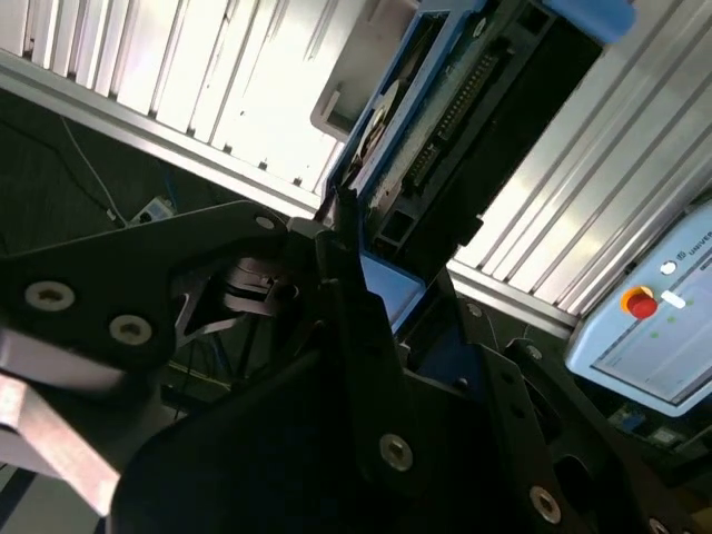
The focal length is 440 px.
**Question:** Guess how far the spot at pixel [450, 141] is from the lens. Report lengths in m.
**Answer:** ~0.109 meters

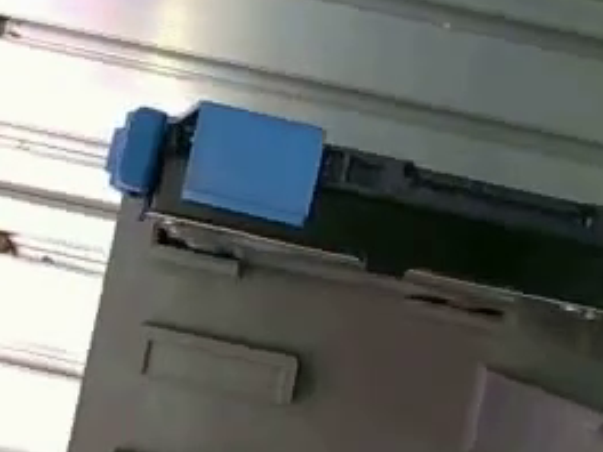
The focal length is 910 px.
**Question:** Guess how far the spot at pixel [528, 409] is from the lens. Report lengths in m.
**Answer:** ~0.278 meters

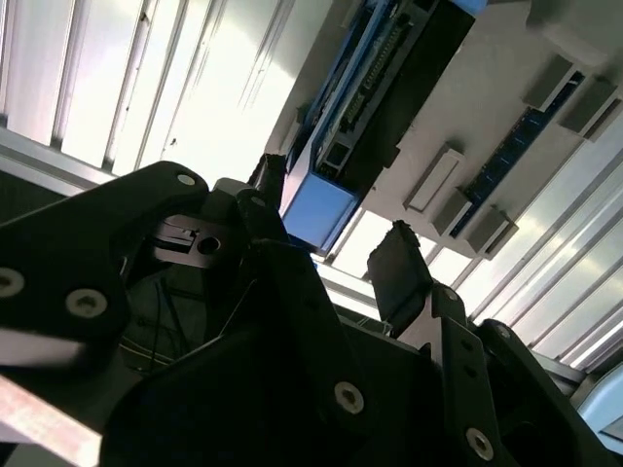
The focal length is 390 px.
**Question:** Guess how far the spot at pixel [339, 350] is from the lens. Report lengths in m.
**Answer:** ~0.071 meters

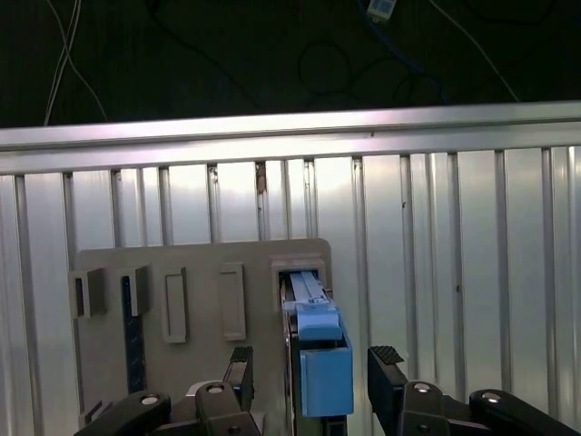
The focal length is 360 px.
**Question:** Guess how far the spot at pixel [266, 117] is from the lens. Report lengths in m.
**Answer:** ~0.295 meters

